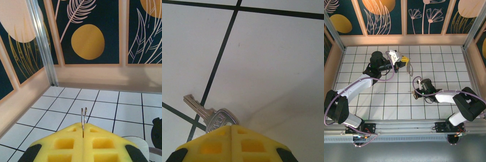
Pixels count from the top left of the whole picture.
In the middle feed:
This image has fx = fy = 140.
Q: Whether the silvery key near (207, 113) is to the gripper's right. Return a boolean.
A: False
Q: How far does the TCP still need to travel forward to reach the level of the silvery key near (207, 113)? Tell me briefly.
A: 0.8 inches forward.
